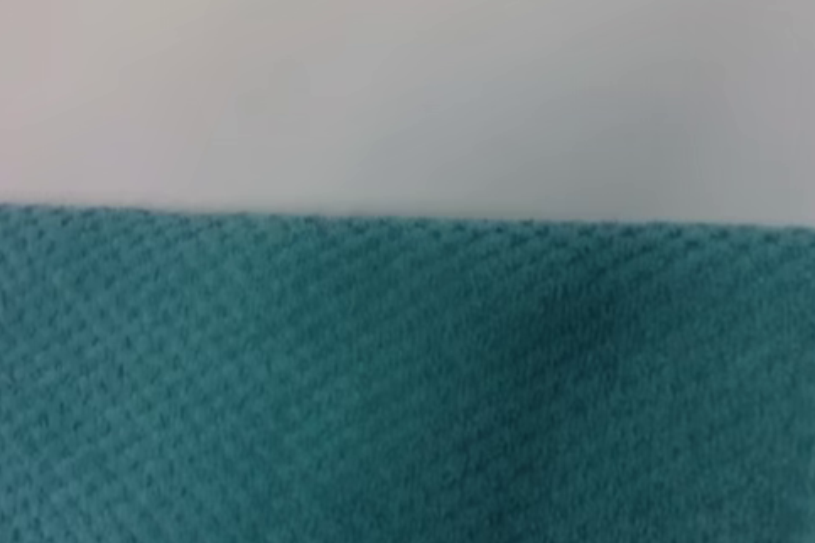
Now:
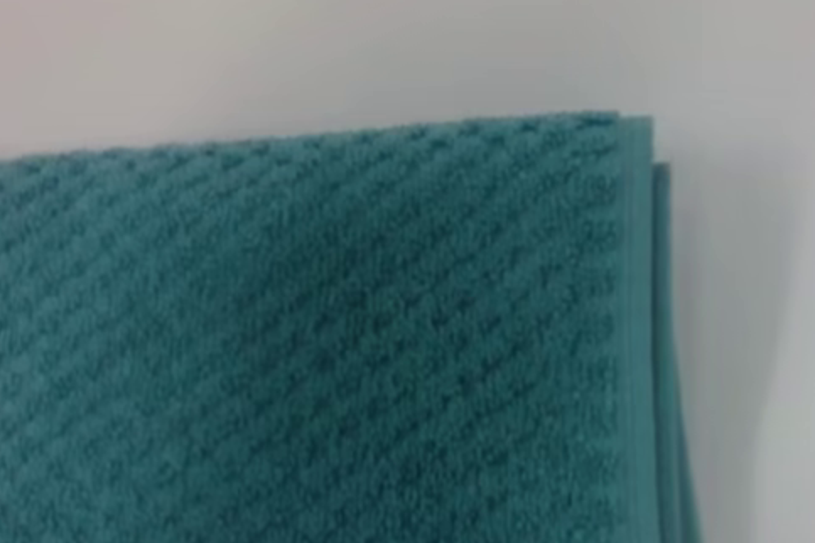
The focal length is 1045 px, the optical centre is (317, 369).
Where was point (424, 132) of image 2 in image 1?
[680, 232]
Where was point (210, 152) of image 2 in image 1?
[500, 230]
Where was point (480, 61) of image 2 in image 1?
[734, 179]
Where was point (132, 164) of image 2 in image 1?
[438, 234]
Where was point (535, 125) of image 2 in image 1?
[776, 238]
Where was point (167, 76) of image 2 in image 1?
[477, 172]
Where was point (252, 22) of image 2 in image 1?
[549, 134]
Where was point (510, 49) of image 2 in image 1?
[761, 172]
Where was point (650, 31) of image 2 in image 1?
out of view
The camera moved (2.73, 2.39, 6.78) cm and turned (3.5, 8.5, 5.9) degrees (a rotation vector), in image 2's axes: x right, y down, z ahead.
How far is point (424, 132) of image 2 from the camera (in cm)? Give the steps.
Match in image 1: (680, 232)
Lens distortion: small
With the camera's turn undone = (680, 232) rotated by (-3.5, -8.5, -5.9) degrees = (500, 273)
Parallax in y = 273 - 132 = 141 px
Pixels from centre = 273 - 369 = -96 px
Depth = (focal length · move down - pixels from centre · move ahead) / parallax = (1045 · 2.39 - (-96) · 6.78) / 141 = (2497.55 - (-650.88)) / 141 = 3148.43 / 141 = 22.3 cm
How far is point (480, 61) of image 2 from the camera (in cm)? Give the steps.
Match in image 1: (734, 179)
Lens distortion: small
With the camera's turn undone = (734, 179) rotated by (-3.5, -8.5, -5.9) degrees = (543, 219)
Parallax in y = 219 - 61 = 158 px
Pixels from centre = 219 - 369 = -150 px
Depth = (focal length · move down - pixels from centre · move ahead) / parallax = (1045 · 2.39 - (-150) · 6.78) / 158 = (2497.55 - (-1017)) / 158 = 3514.55 / 158 = 22.2 cm
